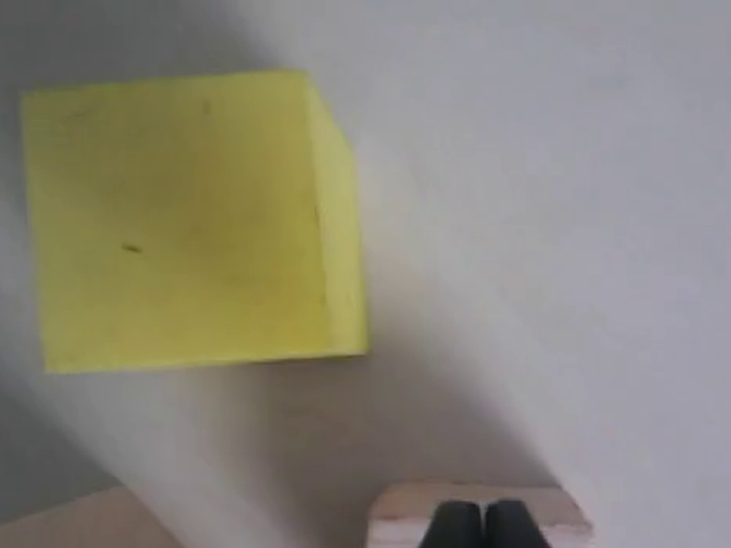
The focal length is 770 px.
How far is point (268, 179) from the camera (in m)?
0.162
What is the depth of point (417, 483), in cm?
22.1
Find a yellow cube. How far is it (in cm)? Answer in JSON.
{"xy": [191, 202], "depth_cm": 16.1}
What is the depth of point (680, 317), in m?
0.225
